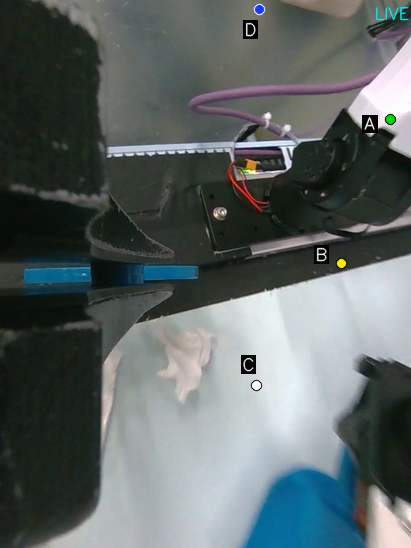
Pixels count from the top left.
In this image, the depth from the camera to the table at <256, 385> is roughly 32.8 cm.
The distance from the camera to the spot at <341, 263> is 40.3 cm.
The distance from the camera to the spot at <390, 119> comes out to 21.5 cm.
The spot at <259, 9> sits 43.0 cm from the camera.
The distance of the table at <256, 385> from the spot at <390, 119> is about 24.7 cm.
